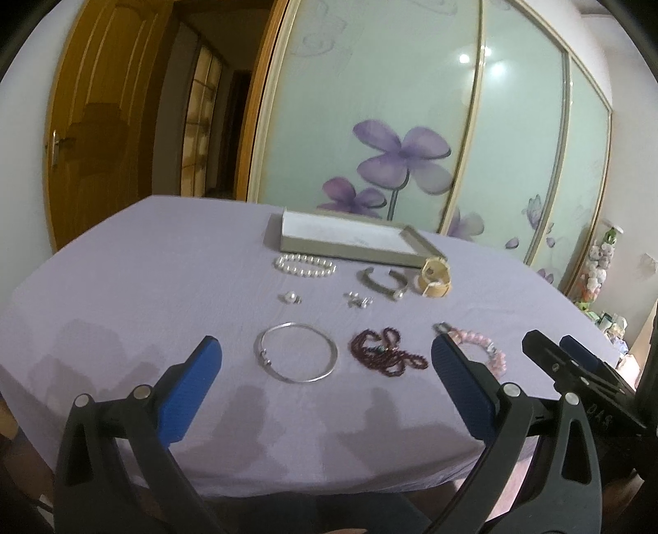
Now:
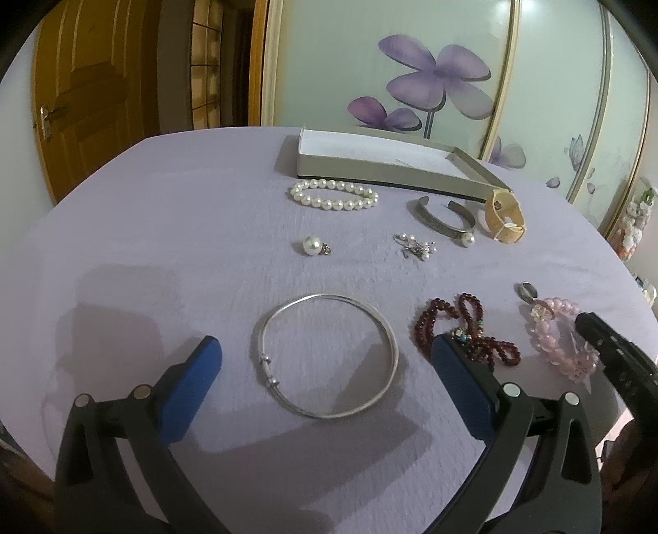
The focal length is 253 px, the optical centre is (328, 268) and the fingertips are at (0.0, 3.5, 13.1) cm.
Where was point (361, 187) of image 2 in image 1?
[324, 261]
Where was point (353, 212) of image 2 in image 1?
[317, 278]
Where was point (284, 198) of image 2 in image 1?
[271, 266]
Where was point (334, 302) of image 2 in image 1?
[302, 329]
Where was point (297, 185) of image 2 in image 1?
[280, 257]
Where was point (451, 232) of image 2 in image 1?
[386, 291]
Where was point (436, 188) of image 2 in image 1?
[382, 261]
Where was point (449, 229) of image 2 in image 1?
[385, 289]
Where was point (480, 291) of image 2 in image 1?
[401, 327]
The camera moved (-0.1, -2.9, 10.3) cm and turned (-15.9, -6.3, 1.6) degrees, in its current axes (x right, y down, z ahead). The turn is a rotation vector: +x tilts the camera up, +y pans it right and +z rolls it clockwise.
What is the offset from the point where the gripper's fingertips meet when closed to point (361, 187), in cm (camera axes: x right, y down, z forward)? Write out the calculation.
In image 1: (324, 261)
Lens distortion: too large to triangulate
Depth by eye ~ 24.2 cm
Right of the camera ~ 3.3 cm
Down from the camera ~ -8.0 cm
From the fingertips = (right, down, depth) - fingertips = (3.3, -8.0, 24.2) - (0.0, 3.5, 13.1) = (3.3, -11.5, 11.1) cm
Between the fingers? no
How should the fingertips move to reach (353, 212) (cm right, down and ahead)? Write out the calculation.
In image 1: (317, 278)
Lens distortion: small
Corrected for the turn = (317, 278) rotated by (15.9, 6.3, -1.6) degrees = (344, 206)
Parallax in x = 344 - 353 = -9 px, too small to triangulate
Depth by eye ~ 21.9 cm
Right of the camera = (x - centre x) * depth / focal length = (353 - 328) * 21.9 / 253 = 2.2 cm
Down from the camera = (y - centre y) * depth / focal length = (212 - 268) * 21.9 / 253 = -4.8 cm
From the fingertips = (right, down, depth) - fingertips = (2.2, -4.8, 21.9) - (0.0, 3.5, 13.1) = (2.2, -8.3, 8.8) cm
Between the fingers? no
